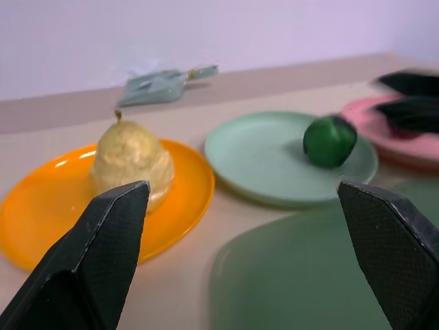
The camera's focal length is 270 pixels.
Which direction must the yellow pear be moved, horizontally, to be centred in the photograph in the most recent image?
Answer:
right
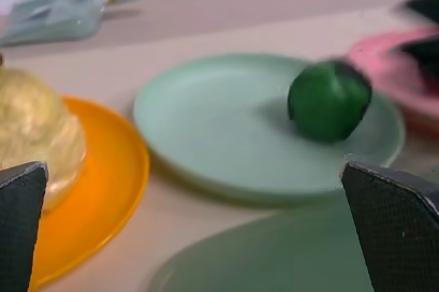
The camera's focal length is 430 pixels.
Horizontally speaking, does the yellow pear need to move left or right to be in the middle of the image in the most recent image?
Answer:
right
